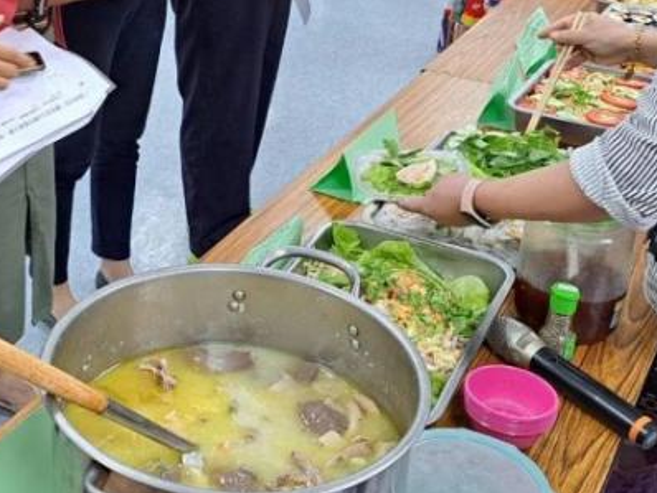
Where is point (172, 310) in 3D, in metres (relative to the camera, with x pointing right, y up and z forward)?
(-0.15, -0.06, 1.02)

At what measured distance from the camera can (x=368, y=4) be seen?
471 centimetres

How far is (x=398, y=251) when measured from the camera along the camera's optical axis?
134 cm

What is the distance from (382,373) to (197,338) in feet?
0.63

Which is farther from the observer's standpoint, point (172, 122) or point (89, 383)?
point (172, 122)

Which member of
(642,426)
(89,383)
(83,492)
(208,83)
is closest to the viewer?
(83,492)

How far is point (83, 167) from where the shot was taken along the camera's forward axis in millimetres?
2236

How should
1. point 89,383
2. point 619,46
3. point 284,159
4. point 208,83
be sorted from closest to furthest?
point 89,383 < point 619,46 < point 208,83 < point 284,159

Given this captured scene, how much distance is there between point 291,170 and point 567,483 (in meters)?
2.19

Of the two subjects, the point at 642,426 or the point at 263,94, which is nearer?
the point at 642,426

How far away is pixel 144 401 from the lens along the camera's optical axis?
0.98m

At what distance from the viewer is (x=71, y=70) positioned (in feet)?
4.82

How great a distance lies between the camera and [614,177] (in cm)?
109

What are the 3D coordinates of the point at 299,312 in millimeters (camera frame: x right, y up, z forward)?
(-30, -64, 1031)

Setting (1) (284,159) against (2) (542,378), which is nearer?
(2) (542,378)

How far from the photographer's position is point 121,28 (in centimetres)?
212

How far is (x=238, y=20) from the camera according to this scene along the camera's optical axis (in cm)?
222

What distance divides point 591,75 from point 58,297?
127cm

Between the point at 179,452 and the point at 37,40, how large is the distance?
0.79 m

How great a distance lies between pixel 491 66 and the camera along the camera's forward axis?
218 centimetres

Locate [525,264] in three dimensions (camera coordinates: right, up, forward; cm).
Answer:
(24, -2, 137)

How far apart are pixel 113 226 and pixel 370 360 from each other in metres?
1.56

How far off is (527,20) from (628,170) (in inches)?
56.9
